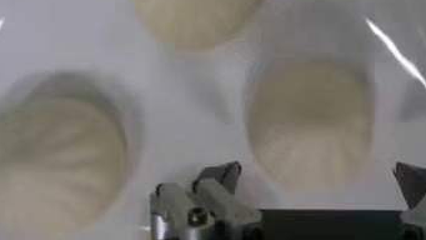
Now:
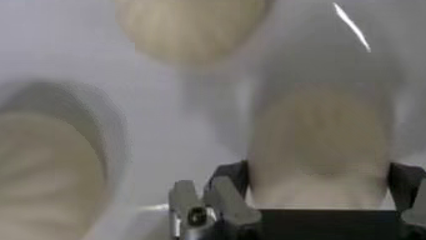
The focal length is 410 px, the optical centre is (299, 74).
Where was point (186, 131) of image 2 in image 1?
[196, 108]
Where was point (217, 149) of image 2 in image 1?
[222, 122]
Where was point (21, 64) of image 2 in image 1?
[46, 57]
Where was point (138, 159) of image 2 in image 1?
[154, 135]
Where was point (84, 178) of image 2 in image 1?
[111, 150]
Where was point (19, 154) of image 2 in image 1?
[55, 130]
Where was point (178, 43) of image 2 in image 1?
[187, 27]
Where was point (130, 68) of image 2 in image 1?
[143, 55]
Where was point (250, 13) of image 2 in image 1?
out of view
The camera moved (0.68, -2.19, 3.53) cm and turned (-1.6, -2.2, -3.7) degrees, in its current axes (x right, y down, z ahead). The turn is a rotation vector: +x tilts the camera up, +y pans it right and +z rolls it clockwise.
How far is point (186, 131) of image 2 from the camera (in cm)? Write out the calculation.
Same point in image 1: (196, 108)
Lens distortion: small
Without the rotation = (196, 108) rotated by (1.6, 2.2, 3.7) degrees = (211, 90)
Parallax in y = 90 - 131 = -41 px
Pixels from centre = 90 - 74 = 16 px
Depth = (focal length × move down - pixels from centre × move ahead) / parallax = (410 × (-2.19) - 16 × 3.53) / (-41) = (-897.9 - 56.48) / (-41) = -954.38 / (-41) = 23.3 cm
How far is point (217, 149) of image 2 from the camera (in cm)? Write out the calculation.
Same point in image 1: (222, 122)
Lens distortion: small
Without the rotation = (222, 122) rotated by (1.6, 2.2, 3.7) degrees = (236, 106)
Parallax in y = 106 - 149 = -43 px
Pixels from centre = 106 - 74 = 32 px
Depth = (focal length × move down - pixels from centre × move ahead) / parallax = (410 × (-2.19) - 32 × 3.53) / (-43) = (-897.9 - 112.96) / (-43) = -1010.86 / (-43) = 23.5 cm
